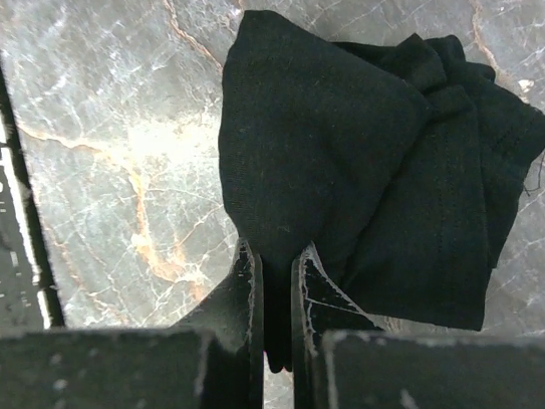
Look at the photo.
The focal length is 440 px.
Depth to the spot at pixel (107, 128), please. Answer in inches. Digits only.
7.5
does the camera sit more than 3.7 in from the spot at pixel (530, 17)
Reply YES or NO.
YES.
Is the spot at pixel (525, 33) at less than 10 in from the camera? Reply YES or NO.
YES.
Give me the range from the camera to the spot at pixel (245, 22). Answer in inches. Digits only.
5.9
